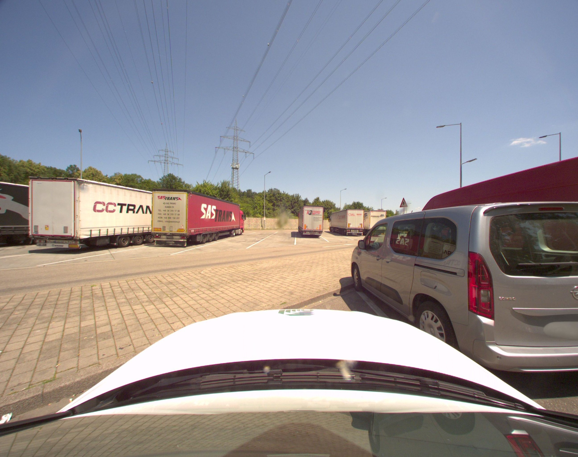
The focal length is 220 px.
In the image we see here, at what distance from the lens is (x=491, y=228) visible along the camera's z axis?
2079 mm

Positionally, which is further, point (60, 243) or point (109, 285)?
point (60, 243)

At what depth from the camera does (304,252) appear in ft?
42.1

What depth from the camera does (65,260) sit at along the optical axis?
10229 millimetres

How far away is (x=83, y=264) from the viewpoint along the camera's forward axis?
357 inches

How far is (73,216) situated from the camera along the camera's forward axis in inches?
449

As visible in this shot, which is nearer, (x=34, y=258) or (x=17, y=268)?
(x=17, y=268)

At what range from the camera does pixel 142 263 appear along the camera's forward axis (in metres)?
9.01

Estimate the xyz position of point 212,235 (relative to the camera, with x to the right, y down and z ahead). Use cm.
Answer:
(-734, 75, 1964)

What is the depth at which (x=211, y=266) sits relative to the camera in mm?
8359

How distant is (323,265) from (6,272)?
1117 centimetres

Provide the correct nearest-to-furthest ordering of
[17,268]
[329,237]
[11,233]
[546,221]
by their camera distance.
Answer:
[546,221] < [17,268] < [11,233] < [329,237]

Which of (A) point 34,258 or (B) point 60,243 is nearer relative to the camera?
(A) point 34,258

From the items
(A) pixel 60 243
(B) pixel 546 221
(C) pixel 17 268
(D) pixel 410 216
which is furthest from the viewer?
(A) pixel 60 243

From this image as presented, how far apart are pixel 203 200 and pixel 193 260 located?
8.80 metres

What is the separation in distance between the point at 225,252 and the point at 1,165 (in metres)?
115

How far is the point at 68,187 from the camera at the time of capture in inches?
447

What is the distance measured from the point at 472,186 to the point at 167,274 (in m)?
8.26

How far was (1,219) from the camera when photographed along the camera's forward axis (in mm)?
13115

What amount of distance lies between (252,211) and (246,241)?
30.5 m

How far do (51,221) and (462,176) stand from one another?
33.0 metres

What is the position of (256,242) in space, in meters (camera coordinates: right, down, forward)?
(-3.45, 1.39, 20.43)

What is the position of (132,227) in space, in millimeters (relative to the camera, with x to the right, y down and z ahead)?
(-11327, 10, 15213)
